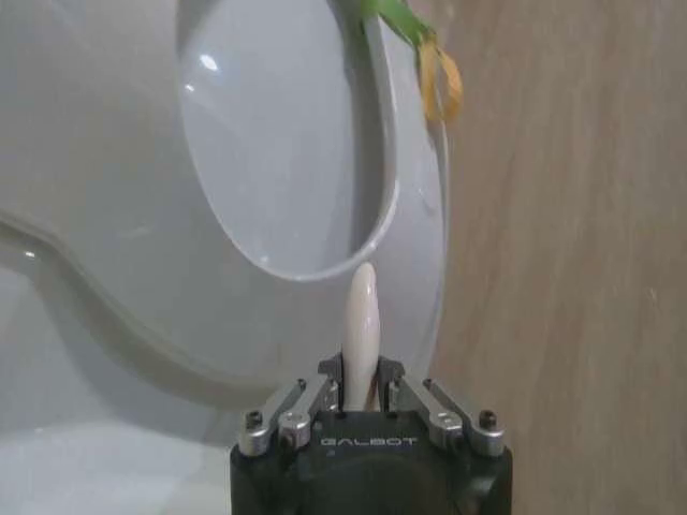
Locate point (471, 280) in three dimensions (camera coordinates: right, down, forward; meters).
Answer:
(0.242, 0.028, 0.669)

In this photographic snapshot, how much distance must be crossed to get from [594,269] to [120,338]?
60.7cm

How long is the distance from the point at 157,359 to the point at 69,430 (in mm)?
55

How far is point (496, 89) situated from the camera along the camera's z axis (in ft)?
2.562

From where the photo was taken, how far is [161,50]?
0.180 m

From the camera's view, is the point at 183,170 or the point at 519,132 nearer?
the point at 183,170

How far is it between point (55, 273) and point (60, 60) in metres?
0.094

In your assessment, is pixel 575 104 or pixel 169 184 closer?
pixel 169 184

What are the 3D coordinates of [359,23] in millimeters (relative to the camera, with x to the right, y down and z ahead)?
(14, -200, 388)

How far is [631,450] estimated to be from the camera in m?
0.431

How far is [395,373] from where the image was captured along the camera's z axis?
0.174 meters

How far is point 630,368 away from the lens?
0.457 meters

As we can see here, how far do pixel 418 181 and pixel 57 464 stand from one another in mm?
307

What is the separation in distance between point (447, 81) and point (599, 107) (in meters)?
0.411

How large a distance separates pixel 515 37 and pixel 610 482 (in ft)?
2.307

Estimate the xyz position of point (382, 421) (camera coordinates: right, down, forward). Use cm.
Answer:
(1.4, 4.6, 13.4)

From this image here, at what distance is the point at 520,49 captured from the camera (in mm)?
776

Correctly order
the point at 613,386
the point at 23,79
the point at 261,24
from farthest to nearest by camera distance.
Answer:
the point at 613,386 → the point at 261,24 → the point at 23,79

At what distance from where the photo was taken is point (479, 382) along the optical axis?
0.594 metres

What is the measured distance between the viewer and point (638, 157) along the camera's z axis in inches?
21.06

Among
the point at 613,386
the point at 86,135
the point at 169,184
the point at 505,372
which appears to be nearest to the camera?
the point at 86,135

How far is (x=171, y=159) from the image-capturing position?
191 mm

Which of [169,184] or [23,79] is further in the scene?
[169,184]
